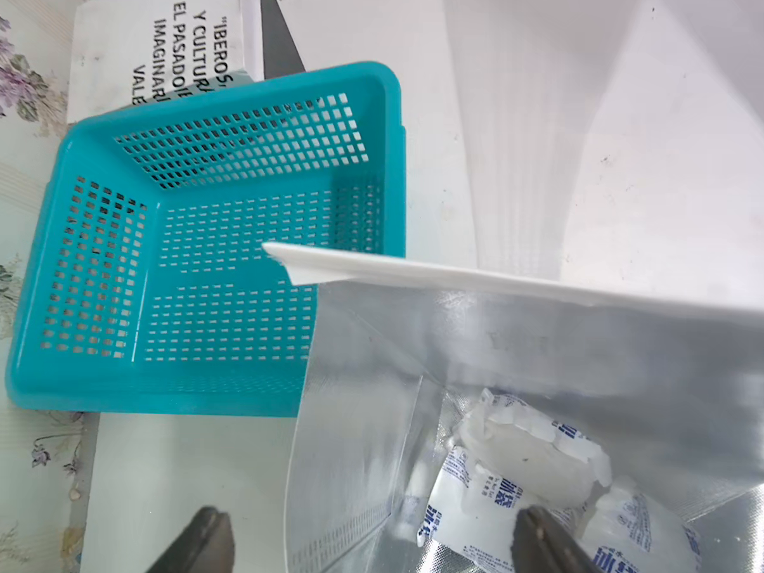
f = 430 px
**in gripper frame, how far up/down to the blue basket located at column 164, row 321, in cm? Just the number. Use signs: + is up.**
-15.5

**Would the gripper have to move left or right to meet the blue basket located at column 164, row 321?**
left

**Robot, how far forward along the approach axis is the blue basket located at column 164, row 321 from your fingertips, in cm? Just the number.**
33.7

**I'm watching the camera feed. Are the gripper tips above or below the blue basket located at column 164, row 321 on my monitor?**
below

